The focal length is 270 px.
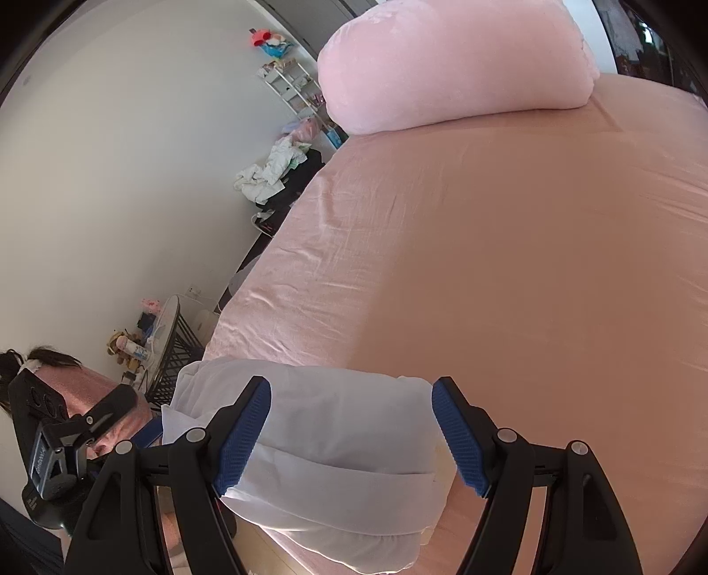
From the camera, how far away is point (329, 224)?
58.9cm

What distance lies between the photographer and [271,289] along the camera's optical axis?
586 mm

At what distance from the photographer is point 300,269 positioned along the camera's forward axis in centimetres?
55.8

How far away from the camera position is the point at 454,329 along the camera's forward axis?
307 mm

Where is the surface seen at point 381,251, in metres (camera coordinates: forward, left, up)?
(0.451, -0.045, 0.095)

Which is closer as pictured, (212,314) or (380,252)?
(380,252)

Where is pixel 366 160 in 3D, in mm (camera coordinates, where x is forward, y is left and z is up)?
(682, -33, 409)

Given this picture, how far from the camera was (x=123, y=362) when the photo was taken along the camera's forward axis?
1044 mm

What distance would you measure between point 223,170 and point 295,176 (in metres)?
0.514

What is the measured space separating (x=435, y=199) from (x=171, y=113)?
1.860 m

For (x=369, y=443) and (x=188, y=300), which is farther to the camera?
(x=188, y=300)

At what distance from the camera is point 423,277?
1.226 feet

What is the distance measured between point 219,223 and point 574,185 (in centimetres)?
181.1

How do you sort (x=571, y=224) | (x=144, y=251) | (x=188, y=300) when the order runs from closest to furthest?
(x=571, y=224), (x=144, y=251), (x=188, y=300)

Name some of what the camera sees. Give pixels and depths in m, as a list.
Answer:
- round side table [169,336]: 0.934 m

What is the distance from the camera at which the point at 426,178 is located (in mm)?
494

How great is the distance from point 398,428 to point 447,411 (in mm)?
49

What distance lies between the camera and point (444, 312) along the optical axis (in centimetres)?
32.6
